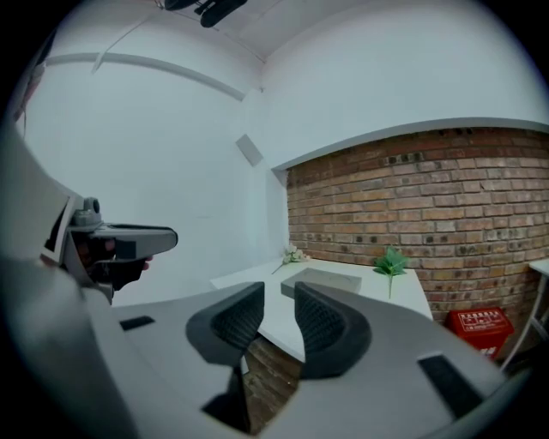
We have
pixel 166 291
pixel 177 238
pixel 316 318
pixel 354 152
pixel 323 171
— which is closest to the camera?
pixel 316 318

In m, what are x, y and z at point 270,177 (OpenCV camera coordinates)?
(-0.064, -0.296, 0.913)

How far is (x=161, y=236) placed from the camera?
4.67 inches

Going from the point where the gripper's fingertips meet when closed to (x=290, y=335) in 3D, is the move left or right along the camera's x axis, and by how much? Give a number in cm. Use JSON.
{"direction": "right", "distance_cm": 3.3}

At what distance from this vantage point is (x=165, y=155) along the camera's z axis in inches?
20.96

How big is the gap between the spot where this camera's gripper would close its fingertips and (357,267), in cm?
68.5

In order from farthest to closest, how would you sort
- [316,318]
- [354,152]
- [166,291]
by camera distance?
1. [354,152]
2. [166,291]
3. [316,318]

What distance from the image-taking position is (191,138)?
64.1 centimetres

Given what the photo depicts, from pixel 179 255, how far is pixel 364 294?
2.798 feet

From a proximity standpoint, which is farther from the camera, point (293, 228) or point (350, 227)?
point (293, 228)

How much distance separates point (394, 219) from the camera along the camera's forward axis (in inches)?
20.59

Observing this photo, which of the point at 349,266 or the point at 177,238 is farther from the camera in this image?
the point at 349,266

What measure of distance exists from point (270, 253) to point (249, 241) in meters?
0.18

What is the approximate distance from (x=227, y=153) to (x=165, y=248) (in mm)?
880

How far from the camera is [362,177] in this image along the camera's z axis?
0.63m

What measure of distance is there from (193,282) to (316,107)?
4.122 feet

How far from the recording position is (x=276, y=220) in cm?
92.1

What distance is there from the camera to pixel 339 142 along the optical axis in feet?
1.91

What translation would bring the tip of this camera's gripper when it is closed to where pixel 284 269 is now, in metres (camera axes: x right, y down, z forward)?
(0.034, 0.230, 0.571)

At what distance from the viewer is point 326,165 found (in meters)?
0.78

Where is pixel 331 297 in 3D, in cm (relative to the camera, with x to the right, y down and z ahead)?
(3.4, 5.2, 7.3)

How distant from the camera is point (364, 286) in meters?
0.41

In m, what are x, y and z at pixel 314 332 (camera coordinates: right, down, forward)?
(0.024, 0.079, 0.070)

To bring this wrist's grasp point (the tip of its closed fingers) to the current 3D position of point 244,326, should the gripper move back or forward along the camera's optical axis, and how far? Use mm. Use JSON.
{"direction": "back", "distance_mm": 34}

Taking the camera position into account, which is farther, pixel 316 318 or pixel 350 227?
pixel 350 227

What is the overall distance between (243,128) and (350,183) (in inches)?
32.37

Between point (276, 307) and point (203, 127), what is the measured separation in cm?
107.2
